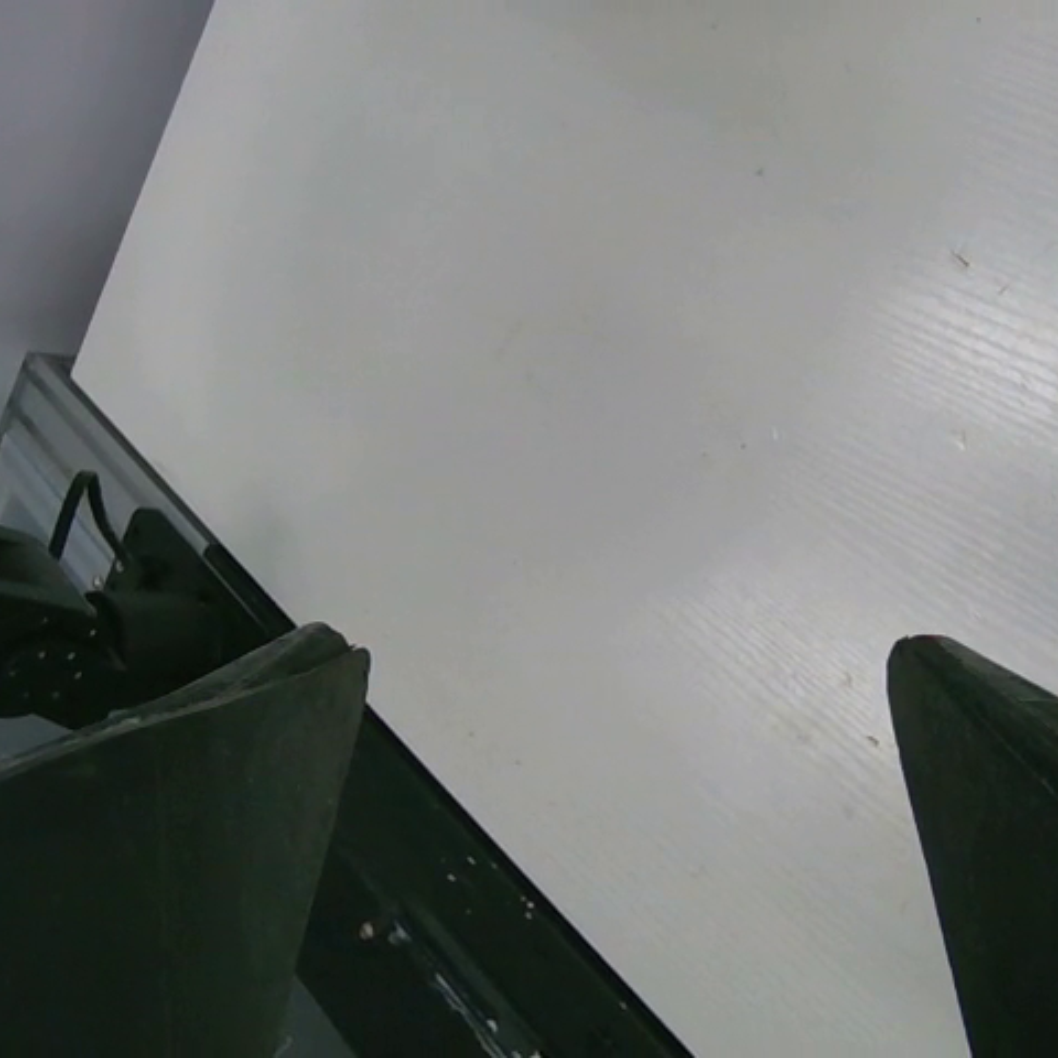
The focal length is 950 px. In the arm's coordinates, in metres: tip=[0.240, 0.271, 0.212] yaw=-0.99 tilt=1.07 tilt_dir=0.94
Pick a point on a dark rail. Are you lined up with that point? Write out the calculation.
Dark rail: at (441, 951)
Spot straight below the gripper: (953, 625)
Gap right in the image ≈ -0.230 m
Gap up in the image ≈ -0.152 m
Image right, in the arm's axes = (cos(yaw), sin(yaw)) = (cos(-0.99), sin(-0.99)) = (0.549, -0.836)
Image up, in the arm's axes = (-sin(yaw), cos(yaw)) = (0.836, 0.549)
Move = gap right × image right + gap up × image up = -0.230 × (0.549, -0.836) + (-0.152) × (0.836, 0.549) = (-0.253, 0.109) m
Goal = tip + move = (0.240, 0.271) + (-0.253, 0.109) = (-0.013, 0.380) m
Distance to move = √((-0.253)² + 0.109²) = 0.275 m
Lined up (within 0.02 m)? 0.275 ≥ 0.02, so no
